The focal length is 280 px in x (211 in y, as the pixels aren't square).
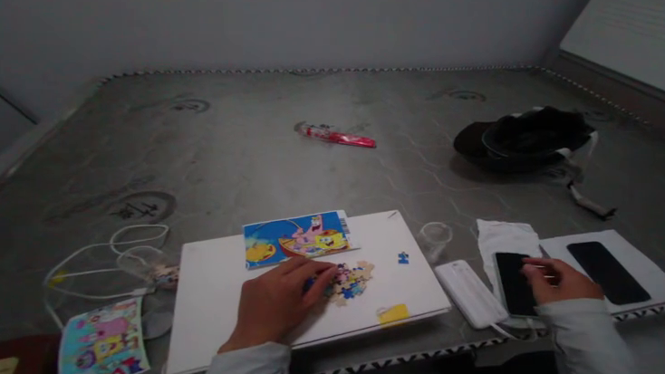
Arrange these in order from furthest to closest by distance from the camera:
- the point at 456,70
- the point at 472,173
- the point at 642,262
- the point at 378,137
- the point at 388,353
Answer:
the point at 456,70, the point at 378,137, the point at 472,173, the point at 642,262, the point at 388,353

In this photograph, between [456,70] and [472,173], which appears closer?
[472,173]

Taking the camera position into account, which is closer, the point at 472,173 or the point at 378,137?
the point at 472,173

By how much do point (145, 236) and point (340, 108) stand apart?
0.809m

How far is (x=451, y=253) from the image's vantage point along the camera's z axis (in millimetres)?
525

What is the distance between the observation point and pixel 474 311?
0.404 m

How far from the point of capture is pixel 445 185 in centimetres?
70.5

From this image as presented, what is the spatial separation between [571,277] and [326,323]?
12.15 inches

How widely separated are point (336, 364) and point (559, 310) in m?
0.336

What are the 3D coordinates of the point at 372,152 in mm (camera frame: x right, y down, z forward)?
(126, -130, 846)

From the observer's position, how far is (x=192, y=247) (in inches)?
17.62

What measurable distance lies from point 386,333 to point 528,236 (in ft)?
1.311

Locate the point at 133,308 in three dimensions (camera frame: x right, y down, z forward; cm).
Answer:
(-32.9, 27.3, 49.9)

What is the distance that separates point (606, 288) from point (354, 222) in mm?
515

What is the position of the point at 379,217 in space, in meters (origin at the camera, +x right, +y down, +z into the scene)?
(0.082, 0.068, 0.463)

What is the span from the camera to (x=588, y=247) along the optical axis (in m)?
0.510

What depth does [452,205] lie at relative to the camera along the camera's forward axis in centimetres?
64.2

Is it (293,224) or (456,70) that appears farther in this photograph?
(456,70)

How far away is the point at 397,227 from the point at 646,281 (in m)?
0.527

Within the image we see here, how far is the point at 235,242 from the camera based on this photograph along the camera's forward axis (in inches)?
17.56

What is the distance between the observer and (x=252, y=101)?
1.171 m

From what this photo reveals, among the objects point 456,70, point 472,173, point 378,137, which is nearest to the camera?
point 472,173

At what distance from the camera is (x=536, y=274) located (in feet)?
1.017
